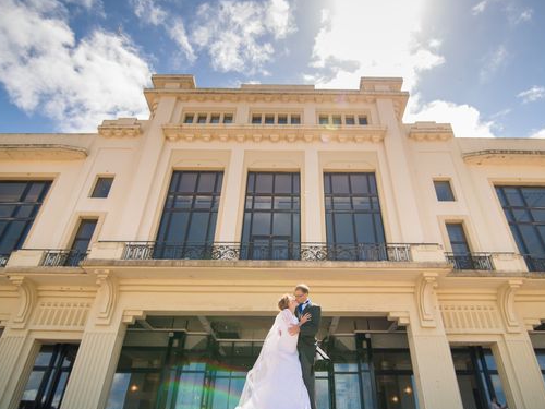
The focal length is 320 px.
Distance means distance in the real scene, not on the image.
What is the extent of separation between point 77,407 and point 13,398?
7.15ft

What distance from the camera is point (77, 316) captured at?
954 cm

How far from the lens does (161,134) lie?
44.6ft

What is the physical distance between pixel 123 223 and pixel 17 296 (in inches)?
137

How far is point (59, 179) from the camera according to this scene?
13127mm

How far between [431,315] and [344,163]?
6.50m

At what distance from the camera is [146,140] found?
44.1ft

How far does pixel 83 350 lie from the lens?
8.70 m

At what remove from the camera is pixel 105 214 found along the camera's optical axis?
11.8 meters

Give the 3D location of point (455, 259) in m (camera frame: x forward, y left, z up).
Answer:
(10.07, -6.01, -1.79)

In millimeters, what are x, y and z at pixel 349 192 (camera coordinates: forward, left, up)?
(12042, -2935, 437)

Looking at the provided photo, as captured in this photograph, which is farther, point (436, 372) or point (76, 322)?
point (76, 322)

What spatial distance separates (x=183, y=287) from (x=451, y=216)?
9.35 m

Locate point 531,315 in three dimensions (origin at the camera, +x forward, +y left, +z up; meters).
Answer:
(8.85, -7.71, -3.30)

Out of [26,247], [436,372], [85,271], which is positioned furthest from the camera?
[26,247]

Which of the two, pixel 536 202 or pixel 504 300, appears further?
pixel 536 202

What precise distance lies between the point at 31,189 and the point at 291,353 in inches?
505

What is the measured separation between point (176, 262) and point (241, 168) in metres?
4.87

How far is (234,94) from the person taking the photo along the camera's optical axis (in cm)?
1497

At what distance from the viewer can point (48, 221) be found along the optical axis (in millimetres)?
11843

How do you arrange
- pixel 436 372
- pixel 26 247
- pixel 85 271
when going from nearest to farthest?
pixel 436 372, pixel 85 271, pixel 26 247

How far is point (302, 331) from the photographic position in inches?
204

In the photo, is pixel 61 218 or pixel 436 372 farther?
pixel 61 218
